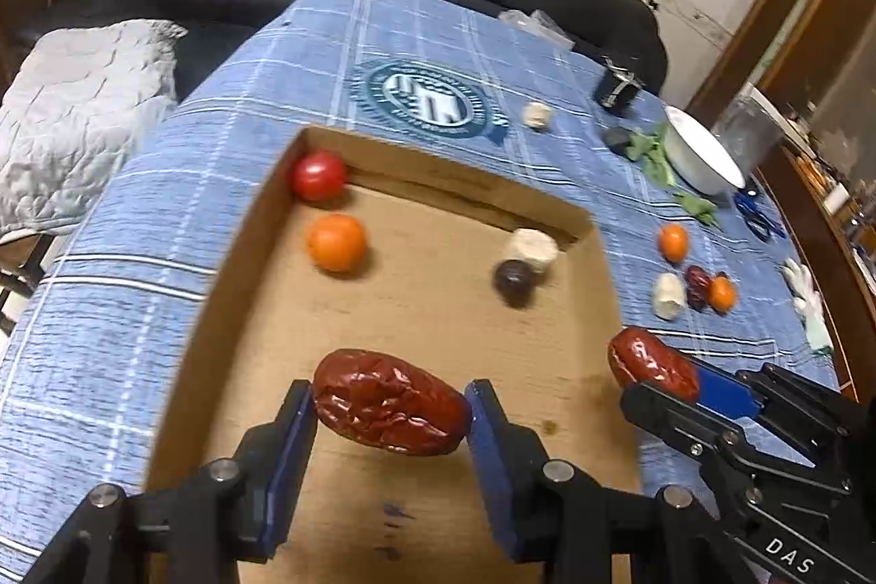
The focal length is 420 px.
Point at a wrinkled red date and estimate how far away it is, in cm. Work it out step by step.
Position in the image: (378, 401)
Opposite edges: (313, 384), (468, 422)
Size in pixels = √((468 - 313)² + (422 - 384)²) = 160 px
True size ≈ 4.2 cm
Distance = focal length × true size / size in pixels = 420 × 4.2 / 160 = 11.0 cm
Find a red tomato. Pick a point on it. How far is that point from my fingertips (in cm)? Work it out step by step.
Where the fingertips would meet: at (387, 390), depth ≈ 13.1 cm
Red tomato: at (321, 174), depth ≈ 22.8 cm
Ahead = object depth - fingertip depth = 22.8 - 13.1 = 9.7 cm
Right of the fingertips ≈ -3.7 cm
Down from the fingertips ≈ -9.5 cm
Total distance = √(ahead² + right² + down²) = √(9.7² + (-3.7)² + (-9.5)²) = 14.1 cm
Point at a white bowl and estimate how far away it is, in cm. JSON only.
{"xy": [698, 156], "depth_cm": 38.0}
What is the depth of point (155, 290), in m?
0.180
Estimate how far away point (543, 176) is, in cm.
32.6
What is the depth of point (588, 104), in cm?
45.7
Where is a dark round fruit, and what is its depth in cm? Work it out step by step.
Position in the image: (513, 278)
Opposite edges: (509, 305), (518, 260)
Size in pixels = √((518 - 509)² + (305 - 260)²) = 46 px
True size ≈ 2.6 cm
Distance = focal length × true size / size in pixels = 420 × 2.6 / 46 = 23.7 cm
